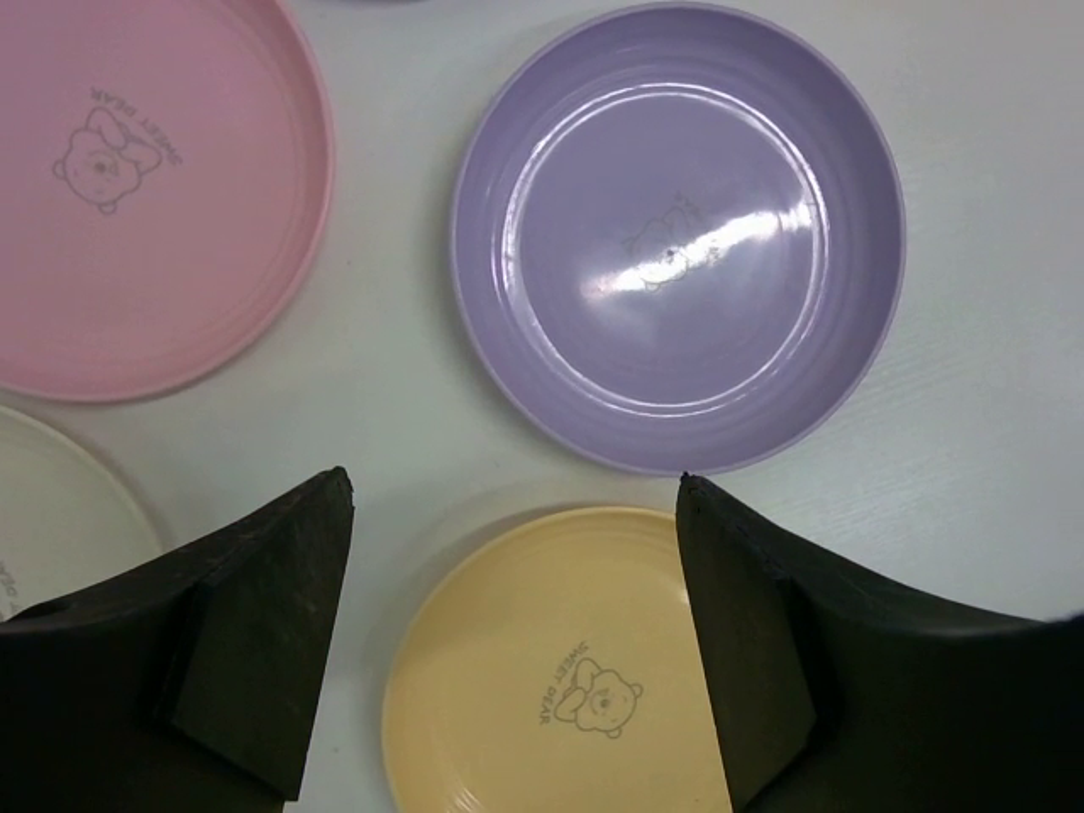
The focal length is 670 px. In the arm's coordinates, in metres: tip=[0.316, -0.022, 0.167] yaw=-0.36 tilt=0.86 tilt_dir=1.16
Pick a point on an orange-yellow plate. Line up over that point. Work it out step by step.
Orange-yellow plate: at (547, 693)
Where the gripper would land: (511, 442)
Gap right in the picture ≈ 0.016 m
Gap up in the picture ≈ -0.120 m
Picture right, in the arm's axes = (cos(yaw), sin(yaw)) = (cos(-0.36), sin(-0.36)) = (0.936, -0.352)
Picture up, in the arm's axes = (-sin(yaw), cos(yaw)) = (0.352, 0.936)
Move = gap right × picture right + gap up × picture up = 0.016 × (0.936, -0.352) + (-0.120) × (0.352, 0.936) = (-0.027, -0.118) m
Goal = tip + move = (0.316, -0.022) + (-0.027, -0.118) = (0.289, -0.140) m
Length of the move = √((-0.027)² + (-0.118)²) = 0.121 m
Lined up before moving (within 0.02 m)? 0.121 ≥ 0.02, so no
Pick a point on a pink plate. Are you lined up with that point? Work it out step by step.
Pink plate: at (166, 156)
Where the gripper would land: (511, 442)
Gap right in the picture ≈ -0.145 m
Gap up in the picture ≈ 0.124 m
Picture right, in the arm's axes = (cos(yaw), sin(yaw)) = (cos(-0.36), sin(-0.36)) = (0.936, -0.352)
Picture up, in the arm's axes = (-sin(yaw), cos(yaw)) = (0.352, 0.936)
Move = gap right × picture right + gap up × picture up = -0.145 × (0.936, -0.352) + 0.124 × (0.352, 0.936) = (-0.092, 0.167) m
Goal = tip + move = (0.316, -0.022) + (-0.092, 0.167) = (0.224, 0.145) m
Length of the move = √((-0.092)² + 0.167²) = 0.191 m
Lined up (within 0.02 m)? 0.191 ≥ 0.02, so no
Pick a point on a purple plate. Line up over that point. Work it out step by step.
Purple plate: at (680, 212)
Where the gripper would land: (511, 442)
Gap right in the picture ≈ 0.078 m
Gap up in the picture ≈ 0.105 m
Picture right, in the arm's axes = (cos(yaw), sin(yaw)) = (cos(-0.36), sin(-0.36)) = (0.936, -0.352)
Picture up, in the arm's axes = (-sin(yaw), cos(yaw)) = (0.352, 0.936)
Move = gap right × picture right + gap up × picture up = 0.078 × (0.936, -0.352) + 0.105 × (0.352, 0.936) = (0.110, 0.071) m
Goal = tip + move = (0.316, -0.022) + (0.110, 0.071) = (0.426, 0.049) m
Length of the move = √(0.110² + 0.071²) = 0.131 m
Lined up before moving (within 0.02 m)? 0.131 ≥ 0.02, so no
